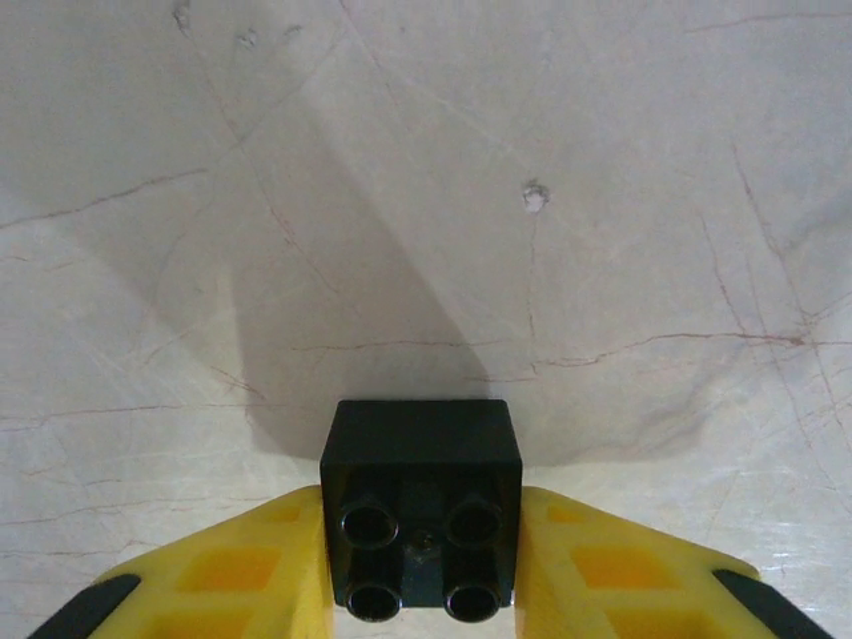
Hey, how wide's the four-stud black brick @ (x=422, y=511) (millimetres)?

About 31 millimetres, judging by the image.

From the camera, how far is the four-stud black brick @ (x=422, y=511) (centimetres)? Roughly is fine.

Roughly 8 centimetres from the viewpoint.

